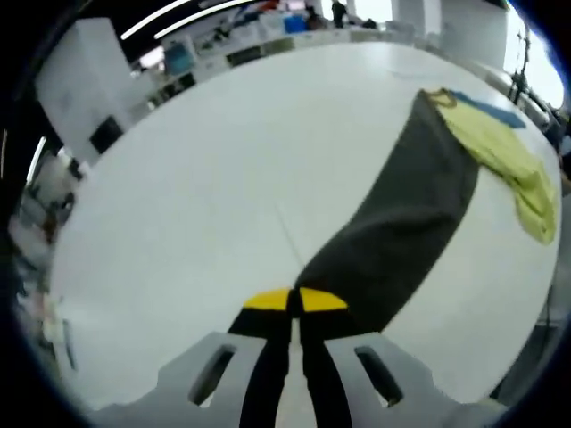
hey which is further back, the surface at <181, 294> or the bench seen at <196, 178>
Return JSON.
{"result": "bench seen at <196, 178>"}
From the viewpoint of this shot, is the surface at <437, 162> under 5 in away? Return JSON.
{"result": false}
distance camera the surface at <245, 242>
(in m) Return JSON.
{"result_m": 0.182}
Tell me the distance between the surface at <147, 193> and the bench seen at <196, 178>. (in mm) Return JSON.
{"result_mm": 120}
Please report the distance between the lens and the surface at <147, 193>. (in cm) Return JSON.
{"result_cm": 26.7}
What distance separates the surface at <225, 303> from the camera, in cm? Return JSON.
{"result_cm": 15.1}
